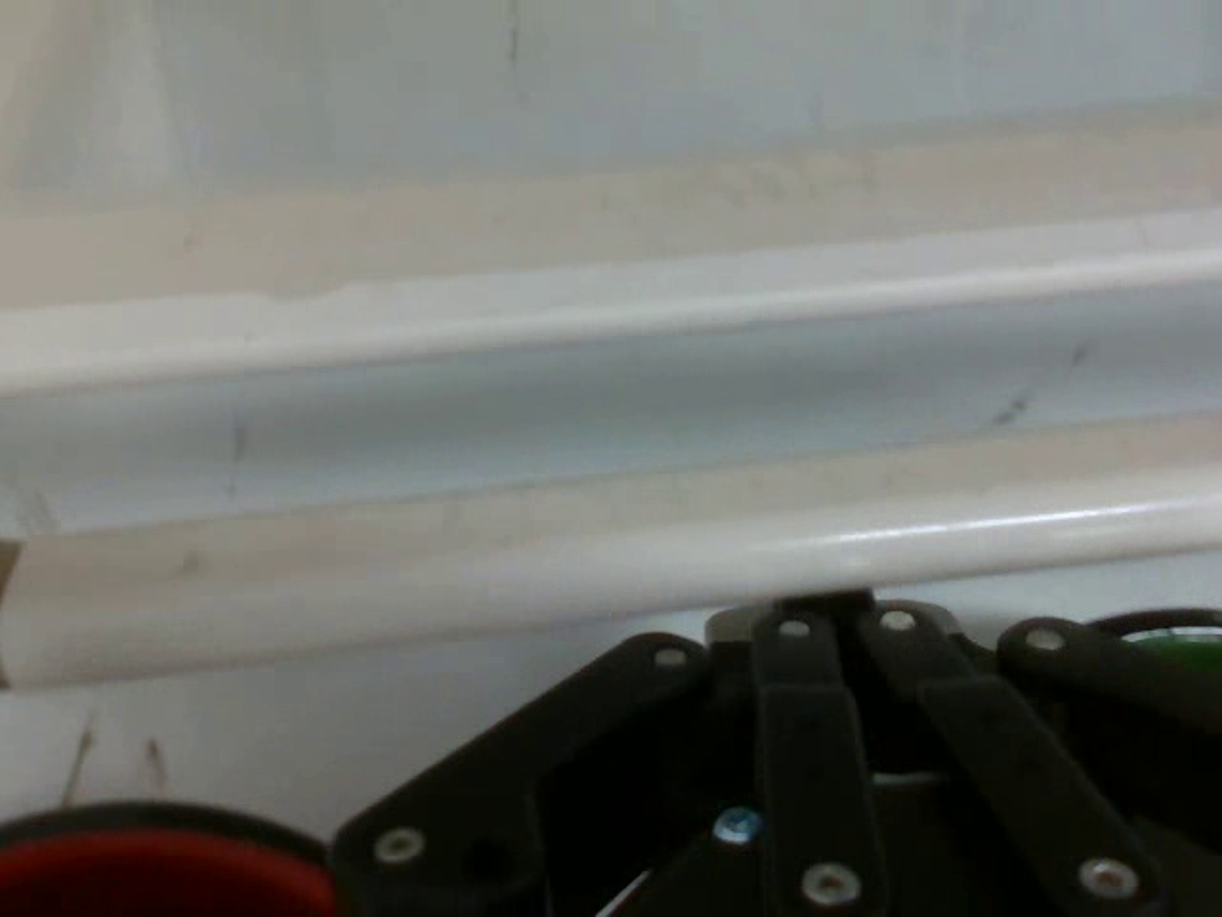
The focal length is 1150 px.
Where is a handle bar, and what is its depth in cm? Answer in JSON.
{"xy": [575, 564], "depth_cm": 16.4}
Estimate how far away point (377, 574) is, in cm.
16.2
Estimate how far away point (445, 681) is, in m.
0.288
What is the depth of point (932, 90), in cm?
35.8
